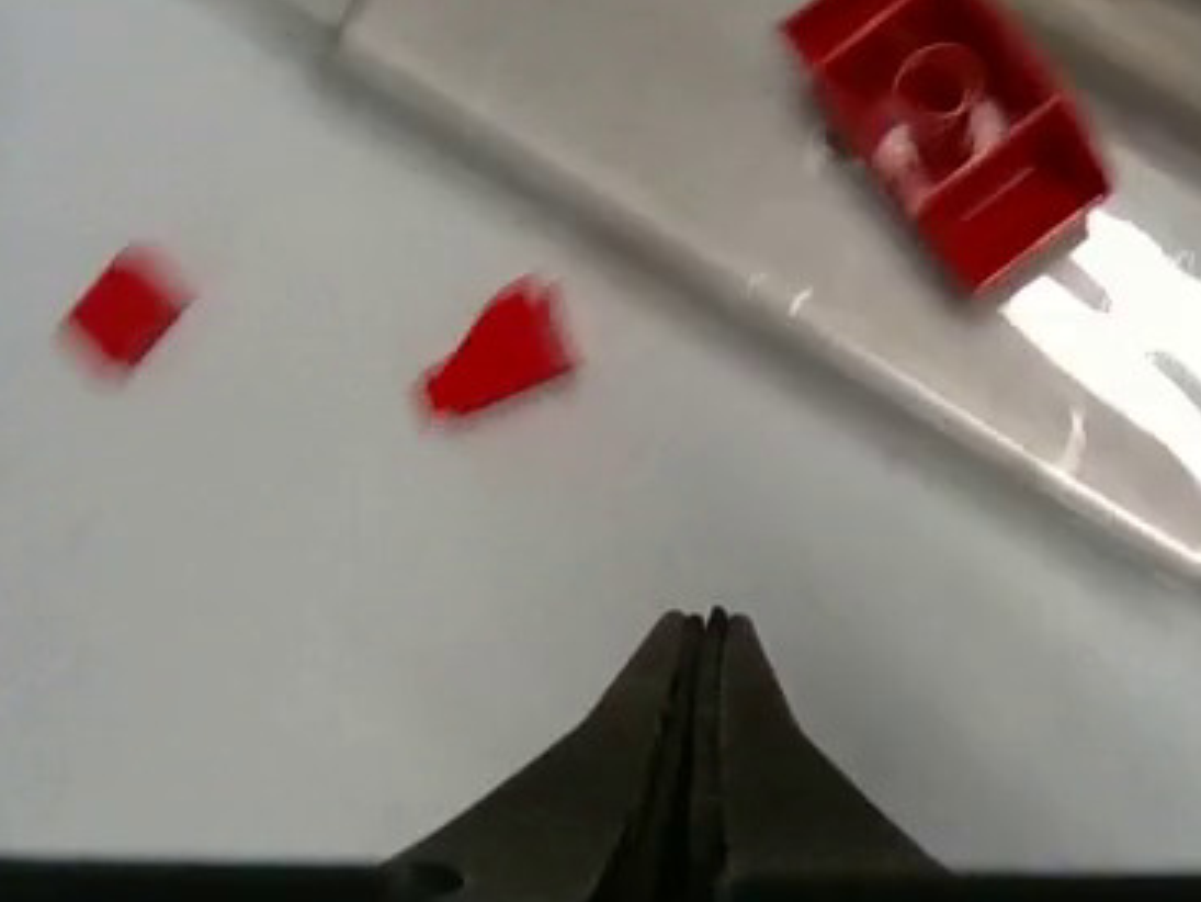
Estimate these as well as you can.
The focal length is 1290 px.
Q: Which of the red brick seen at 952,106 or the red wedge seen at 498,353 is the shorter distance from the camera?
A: The red brick
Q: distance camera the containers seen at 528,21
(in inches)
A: About 10.9 in
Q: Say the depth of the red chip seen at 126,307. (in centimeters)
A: About 29.0 cm
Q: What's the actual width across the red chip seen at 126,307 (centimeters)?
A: About 2.0 cm
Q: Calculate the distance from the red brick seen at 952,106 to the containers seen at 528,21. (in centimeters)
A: About 10.5 cm
